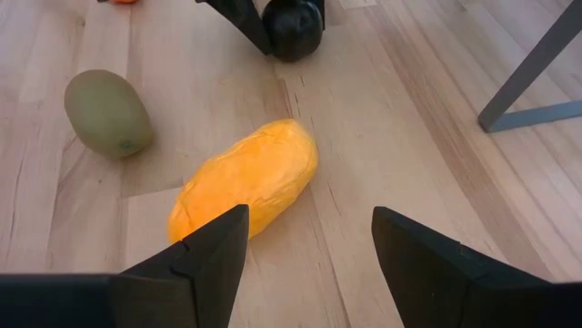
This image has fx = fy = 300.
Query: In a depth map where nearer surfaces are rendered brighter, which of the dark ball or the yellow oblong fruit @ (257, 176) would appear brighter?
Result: The yellow oblong fruit
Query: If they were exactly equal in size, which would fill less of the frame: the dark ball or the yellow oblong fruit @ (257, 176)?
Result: The dark ball
